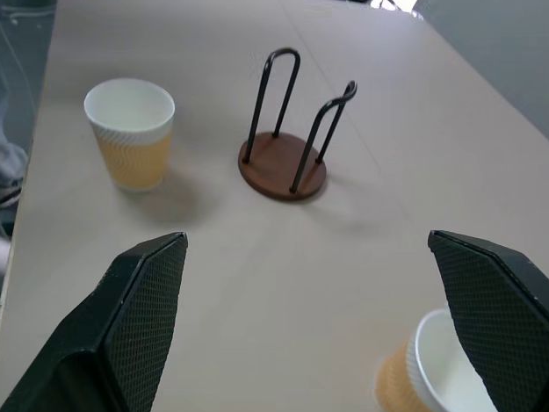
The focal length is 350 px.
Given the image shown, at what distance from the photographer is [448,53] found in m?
0.78

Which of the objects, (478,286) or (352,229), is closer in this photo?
(478,286)

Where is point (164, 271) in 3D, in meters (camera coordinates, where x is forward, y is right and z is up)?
(0.084, -0.027, -0.016)

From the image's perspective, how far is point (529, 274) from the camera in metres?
0.07

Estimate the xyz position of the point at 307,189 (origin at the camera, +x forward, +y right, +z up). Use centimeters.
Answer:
(39.0, 3.7, 1.9)

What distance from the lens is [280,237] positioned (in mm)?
353

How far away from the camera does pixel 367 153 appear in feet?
1.54

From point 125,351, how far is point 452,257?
0.08m

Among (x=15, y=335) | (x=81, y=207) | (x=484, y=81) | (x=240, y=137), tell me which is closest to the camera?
(x=15, y=335)

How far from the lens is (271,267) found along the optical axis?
12.97 inches

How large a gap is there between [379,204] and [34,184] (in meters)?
0.36

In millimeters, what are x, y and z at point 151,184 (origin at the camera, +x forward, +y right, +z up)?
(341, -121, 22)

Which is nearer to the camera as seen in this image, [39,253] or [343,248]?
[39,253]

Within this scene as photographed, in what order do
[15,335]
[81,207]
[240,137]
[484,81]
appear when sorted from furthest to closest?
[484,81]
[240,137]
[81,207]
[15,335]

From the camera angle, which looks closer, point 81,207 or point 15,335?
point 15,335

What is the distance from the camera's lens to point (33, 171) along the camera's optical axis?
326 mm

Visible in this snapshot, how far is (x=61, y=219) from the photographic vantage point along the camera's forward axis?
0.30 metres

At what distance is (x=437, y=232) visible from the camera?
10.3 centimetres

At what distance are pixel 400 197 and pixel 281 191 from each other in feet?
0.52

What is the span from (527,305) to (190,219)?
0.30 meters

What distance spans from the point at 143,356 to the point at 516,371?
74 millimetres

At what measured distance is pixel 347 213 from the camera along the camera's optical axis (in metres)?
0.40

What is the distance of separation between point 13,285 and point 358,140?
415mm
